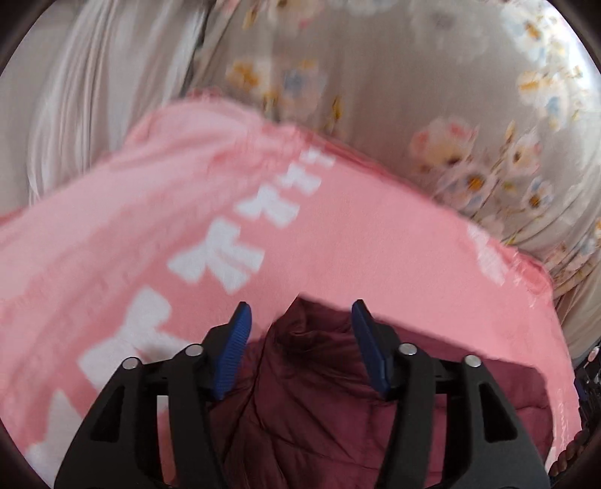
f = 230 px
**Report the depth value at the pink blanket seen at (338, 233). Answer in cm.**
Roughly 37.8 centimeters.

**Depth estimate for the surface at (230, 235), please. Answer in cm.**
Roughly 29.2 centimeters.

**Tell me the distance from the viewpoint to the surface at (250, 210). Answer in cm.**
Roughly 34.9 centimeters.

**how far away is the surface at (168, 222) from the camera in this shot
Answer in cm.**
Roughly 27.3 centimeters.

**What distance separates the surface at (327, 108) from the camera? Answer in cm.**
Roughly 54.9 centimeters.

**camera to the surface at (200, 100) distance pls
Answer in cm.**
Roughly 48.9 centimeters.

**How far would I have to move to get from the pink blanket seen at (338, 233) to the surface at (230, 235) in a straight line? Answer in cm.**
Roughly 17.6 centimeters.

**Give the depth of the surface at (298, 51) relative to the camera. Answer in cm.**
Roughly 44.3 centimeters.

